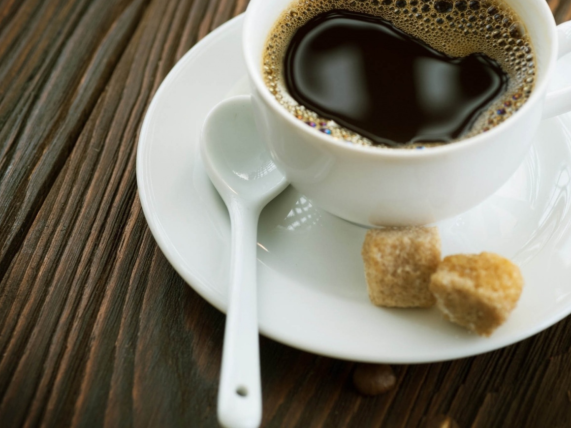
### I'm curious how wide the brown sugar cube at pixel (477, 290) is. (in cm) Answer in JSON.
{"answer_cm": 1.9}

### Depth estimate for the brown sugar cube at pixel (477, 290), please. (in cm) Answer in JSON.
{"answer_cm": 21.6}

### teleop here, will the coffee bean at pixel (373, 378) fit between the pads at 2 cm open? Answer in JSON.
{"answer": true}

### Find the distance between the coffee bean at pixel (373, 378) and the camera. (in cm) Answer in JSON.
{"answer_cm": 23.1}

